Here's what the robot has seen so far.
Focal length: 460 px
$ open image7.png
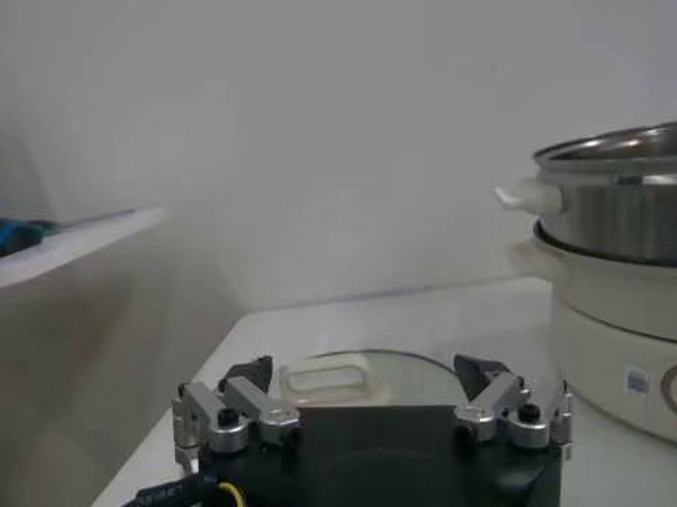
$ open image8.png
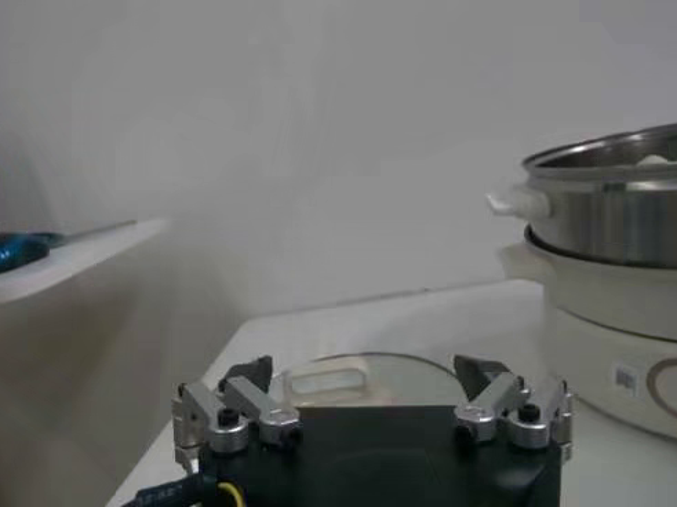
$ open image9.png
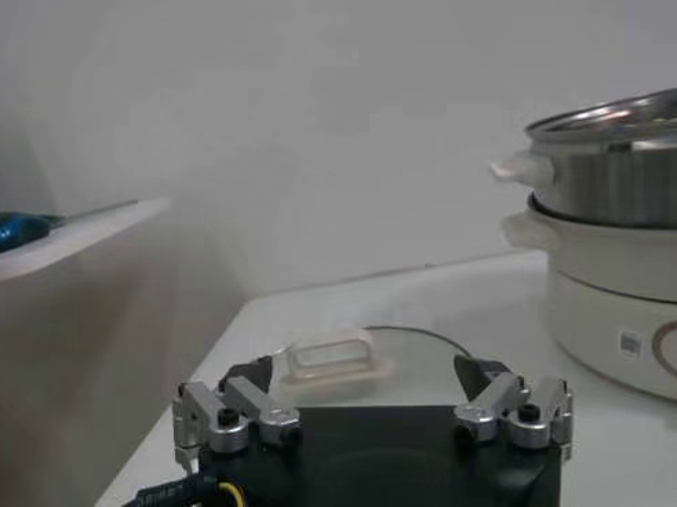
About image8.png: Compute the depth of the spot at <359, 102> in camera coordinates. Around 71.2 cm.
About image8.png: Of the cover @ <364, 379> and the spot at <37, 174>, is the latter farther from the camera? yes
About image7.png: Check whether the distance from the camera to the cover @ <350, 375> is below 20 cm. no
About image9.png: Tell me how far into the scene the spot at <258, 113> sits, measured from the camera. Approximately 73.5 cm.
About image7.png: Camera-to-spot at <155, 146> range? Estimated at 75.8 cm.
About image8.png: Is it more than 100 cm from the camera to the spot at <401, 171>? no
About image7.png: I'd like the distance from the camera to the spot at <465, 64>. Close to 66.5 cm.
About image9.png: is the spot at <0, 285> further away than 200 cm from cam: no
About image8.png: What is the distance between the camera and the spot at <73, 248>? The camera is 55.6 cm from the spot at <73, 248>.
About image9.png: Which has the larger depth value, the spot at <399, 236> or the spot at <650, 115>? The spot at <399, 236>, by depth.
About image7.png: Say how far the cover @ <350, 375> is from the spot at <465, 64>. Best guess: 48.6 cm.
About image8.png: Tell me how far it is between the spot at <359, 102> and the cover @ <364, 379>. ~44.8 cm
